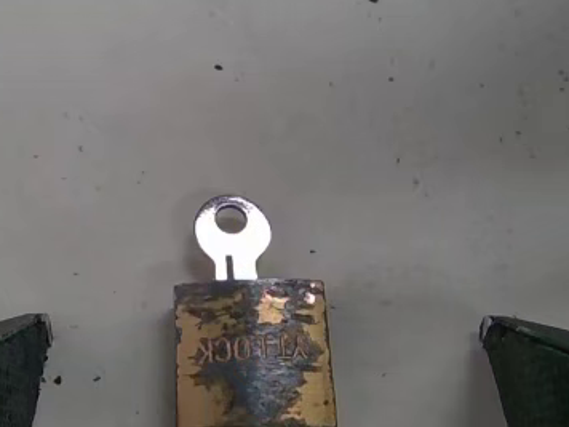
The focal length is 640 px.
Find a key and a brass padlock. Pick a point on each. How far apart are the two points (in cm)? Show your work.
Key: at (230, 235), depth ≈ 10.7 cm
Brass padlock: at (253, 359), depth ≈ 9.3 cm
Gap in the image plane ≈ 1.9 cm
Depth gap = 10.7 − 9.3 = 1.4 cm
Straight-line distance = √(gap in the image plane² + depth gap²) = √(1.9² + 1.4²) = 2.4 cm
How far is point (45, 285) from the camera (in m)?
0.109
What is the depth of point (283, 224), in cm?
11.2
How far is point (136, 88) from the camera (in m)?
0.123
